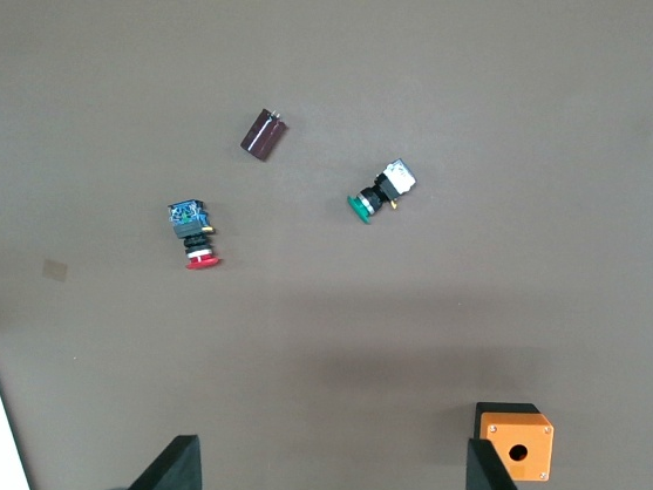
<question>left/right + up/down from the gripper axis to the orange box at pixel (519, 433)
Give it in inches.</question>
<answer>Shift 7.6 inches to the right and 6.2 inches down.</answer>
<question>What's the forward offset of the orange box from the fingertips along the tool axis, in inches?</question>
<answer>That'd be 13.6 inches.</answer>
